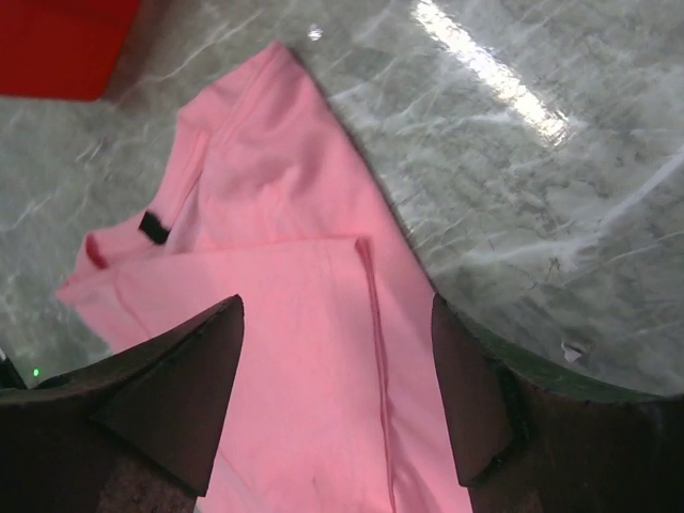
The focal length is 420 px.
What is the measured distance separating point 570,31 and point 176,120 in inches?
7.77

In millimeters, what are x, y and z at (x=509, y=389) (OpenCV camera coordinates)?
(29, 25, 76)

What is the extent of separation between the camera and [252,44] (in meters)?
0.209

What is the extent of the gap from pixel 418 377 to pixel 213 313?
11.1 cm

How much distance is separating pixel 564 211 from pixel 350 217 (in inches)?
3.56

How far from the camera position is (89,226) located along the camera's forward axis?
12.04 inches

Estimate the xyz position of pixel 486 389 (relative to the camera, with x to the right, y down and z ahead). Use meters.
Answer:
(0.029, 0.029, 0.088)

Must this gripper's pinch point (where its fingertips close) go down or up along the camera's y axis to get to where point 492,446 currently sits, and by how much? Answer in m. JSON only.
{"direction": "down", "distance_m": 0.021}

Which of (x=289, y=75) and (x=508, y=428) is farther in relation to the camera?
(x=289, y=75)

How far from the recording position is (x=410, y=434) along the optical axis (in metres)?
0.199

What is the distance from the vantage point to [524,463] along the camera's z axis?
2.74 inches

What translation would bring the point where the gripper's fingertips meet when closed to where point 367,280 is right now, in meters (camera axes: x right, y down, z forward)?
(0.013, -0.006, 0.047)

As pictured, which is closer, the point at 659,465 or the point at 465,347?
the point at 659,465

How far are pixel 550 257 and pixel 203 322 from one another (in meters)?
0.129

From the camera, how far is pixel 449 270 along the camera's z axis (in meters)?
0.183

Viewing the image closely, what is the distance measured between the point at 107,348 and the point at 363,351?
0.753 ft

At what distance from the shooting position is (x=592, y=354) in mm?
162

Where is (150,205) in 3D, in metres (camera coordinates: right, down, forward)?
(-0.126, -0.030, 0.262)

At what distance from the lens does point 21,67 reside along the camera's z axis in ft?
0.708

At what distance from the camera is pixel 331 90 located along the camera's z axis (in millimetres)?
194

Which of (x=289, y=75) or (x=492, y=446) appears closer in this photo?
(x=492, y=446)

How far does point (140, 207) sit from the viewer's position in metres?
0.274

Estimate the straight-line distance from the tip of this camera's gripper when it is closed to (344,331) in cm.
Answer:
6.5

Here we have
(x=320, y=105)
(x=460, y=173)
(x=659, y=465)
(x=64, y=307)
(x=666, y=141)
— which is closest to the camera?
(x=659, y=465)

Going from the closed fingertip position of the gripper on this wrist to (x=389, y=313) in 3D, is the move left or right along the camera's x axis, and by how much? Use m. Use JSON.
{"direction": "right", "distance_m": 0.024}

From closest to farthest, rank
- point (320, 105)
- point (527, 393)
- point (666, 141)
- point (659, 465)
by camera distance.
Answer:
point (659, 465) < point (527, 393) < point (666, 141) < point (320, 105)

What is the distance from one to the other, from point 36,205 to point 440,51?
33.8 cm
